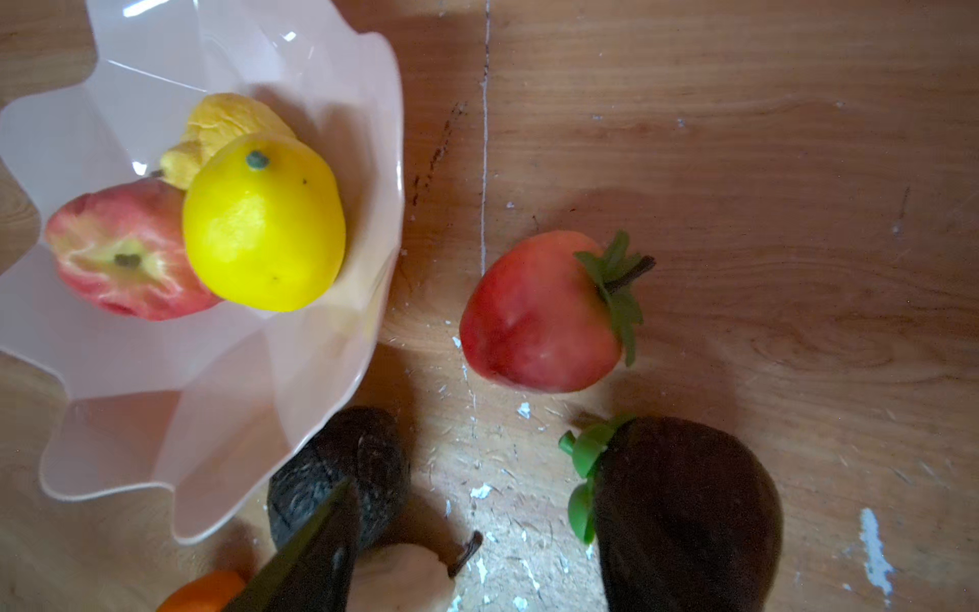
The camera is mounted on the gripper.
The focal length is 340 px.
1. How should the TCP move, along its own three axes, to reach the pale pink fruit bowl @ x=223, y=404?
Left by 14.1 cm, down by 4.4 cm, forward by 8.0 cm
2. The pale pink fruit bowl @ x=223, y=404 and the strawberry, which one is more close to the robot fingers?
The strawberry
